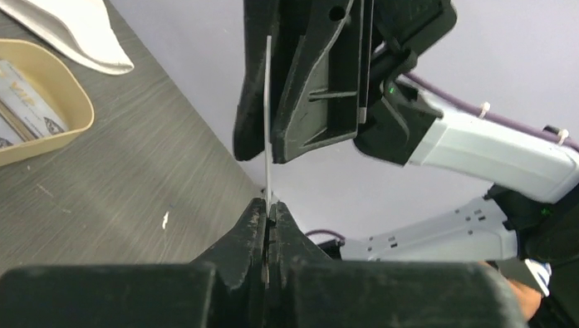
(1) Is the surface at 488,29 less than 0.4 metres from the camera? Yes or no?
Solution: No.
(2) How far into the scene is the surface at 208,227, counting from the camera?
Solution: Its depth is about 0.512 metres.
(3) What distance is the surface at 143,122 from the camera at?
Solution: Estimated at 0.505 metres.
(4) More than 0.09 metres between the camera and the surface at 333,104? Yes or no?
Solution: Yes.
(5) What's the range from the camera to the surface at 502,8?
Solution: About 0.606 metres.
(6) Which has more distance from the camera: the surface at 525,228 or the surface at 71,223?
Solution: The surface at 525,228 is the farther one.
